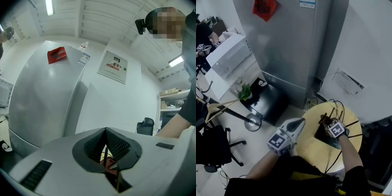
How far away from the viewer does the small label seen at column 84, row 58 sit, in millimetres? Roughly is fine.
Answer:
Roughly 440 mm.
Pixel column 67, row 123 is how far from pixel column 151, row 62, in millimetres? Roughly is fine.
Answer:
Around 2748 mm.
From where this photo was taken, how far away is pixel column 151, row 62, in millimetres? Roughly is fine.
Answer:
Roughly 1255 mm.
Which is at a greater distance from the camera, pixel column 67, row 123 or pixel column 61, row 120?
Answer:
I think pixel column 67, row 123.
What is the distance between the camera and the wall notice seen at column 115, row 67, in millimetres? Roughly is fine.
Answer:
Close to 869 mm.
Distance of pixel column 55, row 108 from the lens, in millimetres? Roughly is fine.
Answer:
Around 341 mm.
